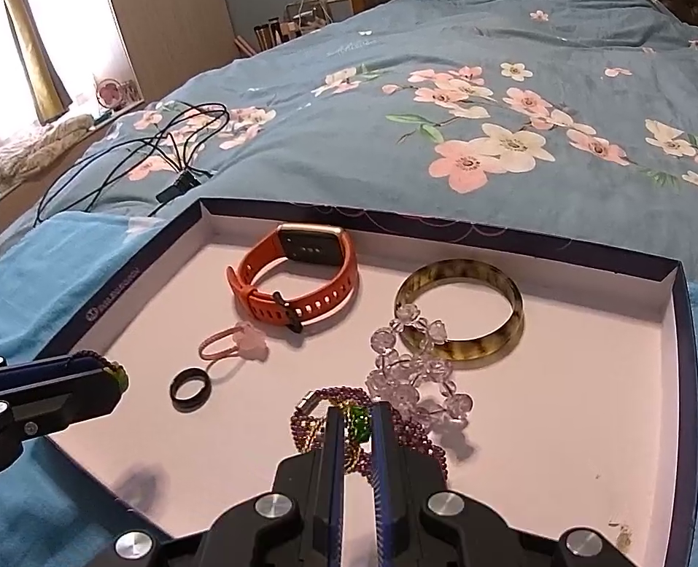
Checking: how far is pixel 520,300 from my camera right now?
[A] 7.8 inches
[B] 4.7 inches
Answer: [A]
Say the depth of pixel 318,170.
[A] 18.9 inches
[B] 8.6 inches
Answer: [A]
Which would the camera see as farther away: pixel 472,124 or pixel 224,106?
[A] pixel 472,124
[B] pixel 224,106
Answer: [B]
